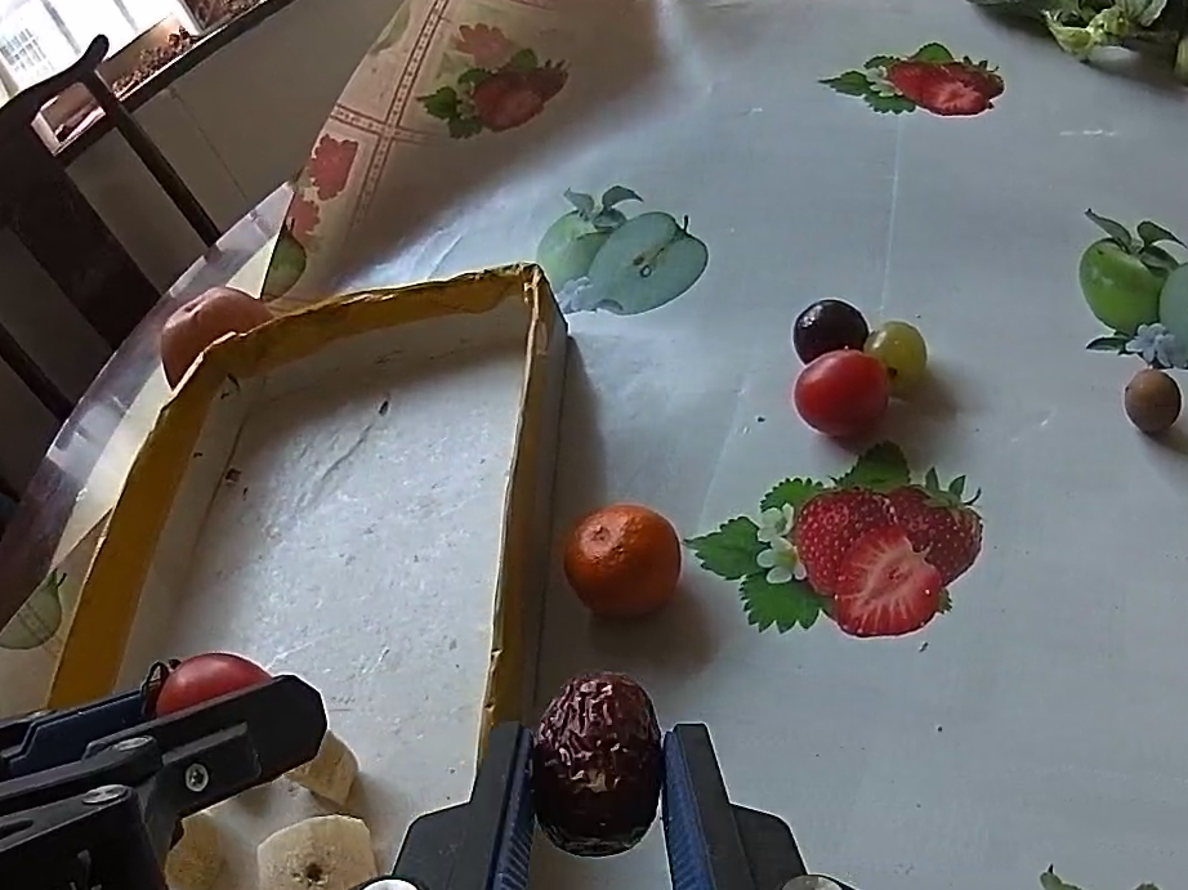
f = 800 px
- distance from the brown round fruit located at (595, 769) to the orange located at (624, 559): 12.3 centimeters
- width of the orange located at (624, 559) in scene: 3.6 centimeters
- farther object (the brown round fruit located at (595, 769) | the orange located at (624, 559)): the orange
